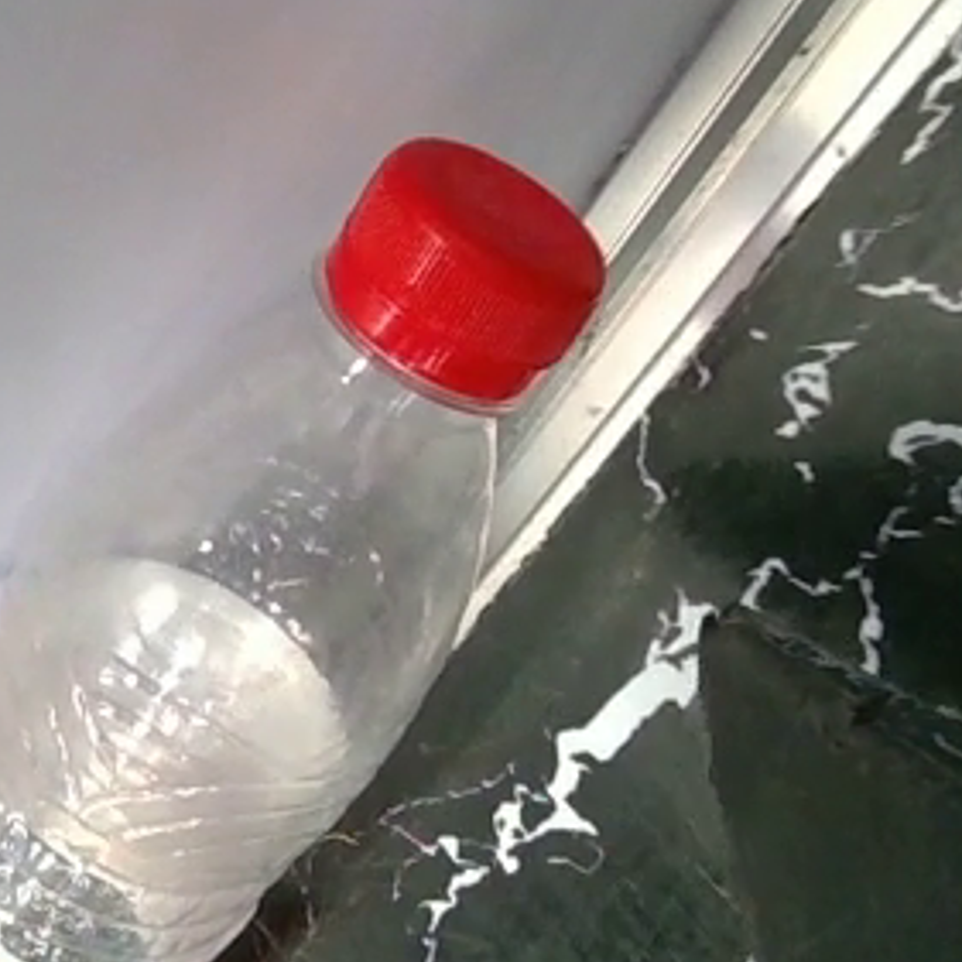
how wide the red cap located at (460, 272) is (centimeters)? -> The true width of the red cap located at (460, 272) is 3.0 centimeters.
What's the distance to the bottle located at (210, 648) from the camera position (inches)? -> The camera is separated from the bottle located at (210, 648) by 7.4 inches.
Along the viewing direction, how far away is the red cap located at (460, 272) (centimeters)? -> Seen from the camera, the red cap located at (460, 272) lies at a depth of 15.1 centimeters.
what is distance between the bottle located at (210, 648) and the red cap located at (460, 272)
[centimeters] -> From the bottle located at (210, 648) to the red cap located at (460, 272) it is 6.8 centimeters.
